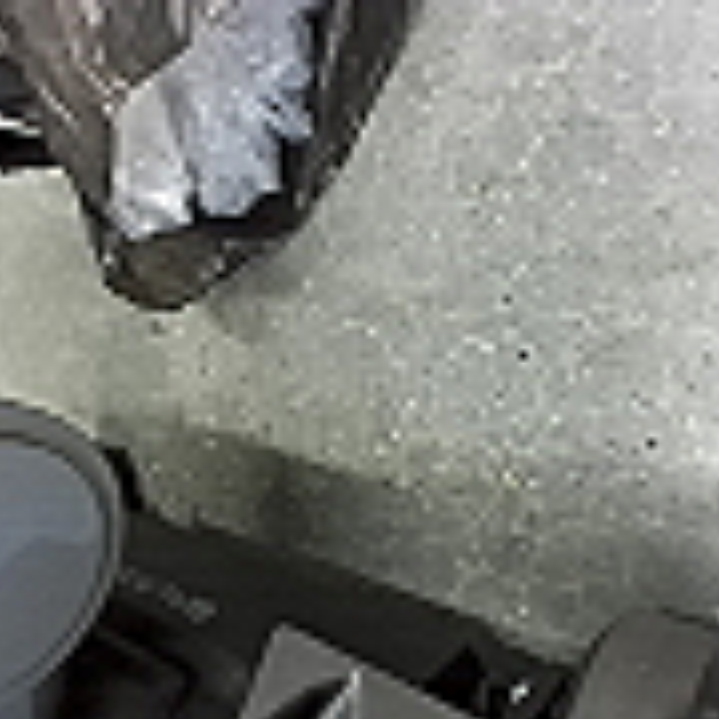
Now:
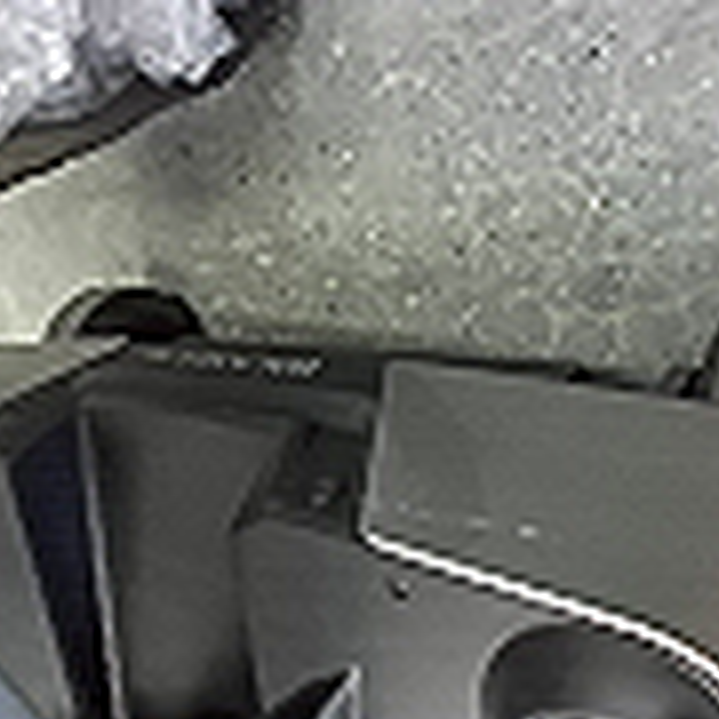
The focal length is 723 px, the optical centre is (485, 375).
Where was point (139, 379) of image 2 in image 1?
hidden
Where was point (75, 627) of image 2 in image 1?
out of view
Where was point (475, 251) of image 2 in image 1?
[400, 489]
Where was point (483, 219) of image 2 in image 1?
[412, 463]
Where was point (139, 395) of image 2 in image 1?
hidden
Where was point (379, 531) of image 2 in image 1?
out of view
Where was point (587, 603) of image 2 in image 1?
out of view
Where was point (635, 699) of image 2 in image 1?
out of view
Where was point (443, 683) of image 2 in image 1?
out of view
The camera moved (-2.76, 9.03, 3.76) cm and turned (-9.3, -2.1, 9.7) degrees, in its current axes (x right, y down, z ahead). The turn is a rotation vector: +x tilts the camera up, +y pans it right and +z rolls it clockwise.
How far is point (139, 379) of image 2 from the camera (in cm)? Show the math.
Match in image 1: hidden, so can't triangulate
Depth by eye: about 42.6 cm
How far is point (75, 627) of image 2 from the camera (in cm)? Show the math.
Match in image 1: out of view, so can't triangulate
Depth by eye: about 44.9 cm
